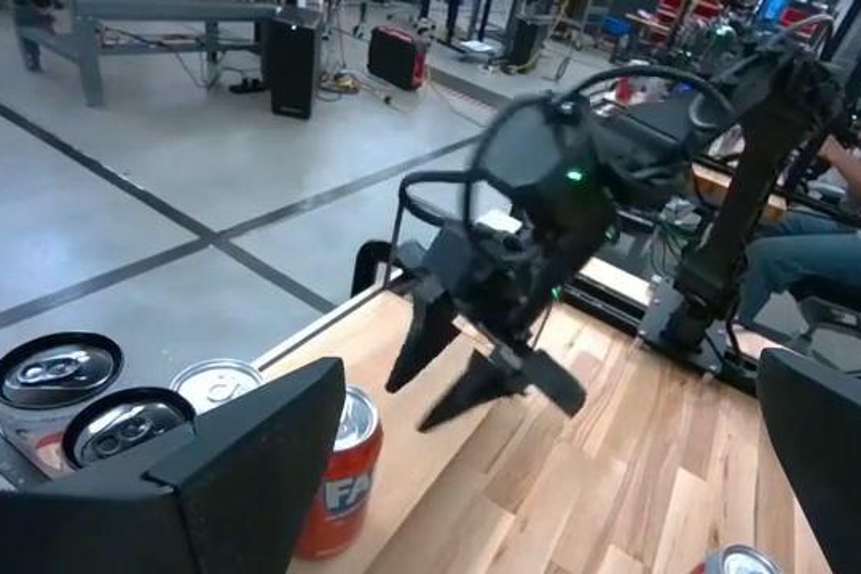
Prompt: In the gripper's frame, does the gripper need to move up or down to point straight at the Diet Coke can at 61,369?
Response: Down.

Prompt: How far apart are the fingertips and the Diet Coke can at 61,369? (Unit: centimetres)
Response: Roughly 28.2 cm.

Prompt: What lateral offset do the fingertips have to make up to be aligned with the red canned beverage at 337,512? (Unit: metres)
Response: Left by 0.109 m.

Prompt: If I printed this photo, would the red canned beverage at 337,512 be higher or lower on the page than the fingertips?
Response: Lower.

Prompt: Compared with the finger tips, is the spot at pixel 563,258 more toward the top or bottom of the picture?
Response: Top.

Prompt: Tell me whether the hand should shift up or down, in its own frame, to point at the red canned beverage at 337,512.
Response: Down.

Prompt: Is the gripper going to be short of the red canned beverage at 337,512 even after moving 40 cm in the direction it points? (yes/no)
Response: No.

